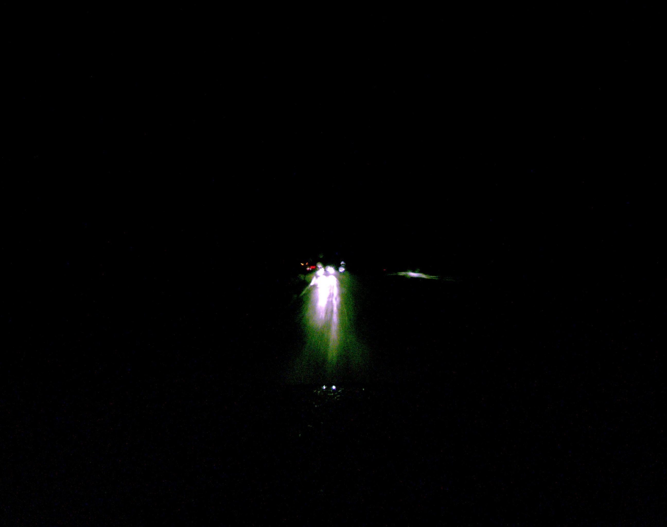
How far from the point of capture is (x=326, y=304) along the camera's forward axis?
9.88m

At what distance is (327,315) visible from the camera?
7688 mm

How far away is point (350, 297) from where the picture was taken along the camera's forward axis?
11.6 metres

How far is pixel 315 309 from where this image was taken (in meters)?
8.76

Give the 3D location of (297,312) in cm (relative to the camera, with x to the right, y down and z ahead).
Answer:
(-131, 165, 827)

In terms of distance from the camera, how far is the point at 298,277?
22808 millimetres

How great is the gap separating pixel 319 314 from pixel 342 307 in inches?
53.4

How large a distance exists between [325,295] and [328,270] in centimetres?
2397

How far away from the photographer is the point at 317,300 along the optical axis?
1101 centimetres

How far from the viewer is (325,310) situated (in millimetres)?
8532

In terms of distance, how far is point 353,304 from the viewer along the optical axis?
31.5 ft

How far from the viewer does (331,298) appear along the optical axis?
11.5m

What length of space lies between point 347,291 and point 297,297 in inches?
145

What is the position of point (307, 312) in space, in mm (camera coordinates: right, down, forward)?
(-967, 1631, 8234)

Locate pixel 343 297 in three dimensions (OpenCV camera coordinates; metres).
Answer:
(0.40, 1.53, 11.36)
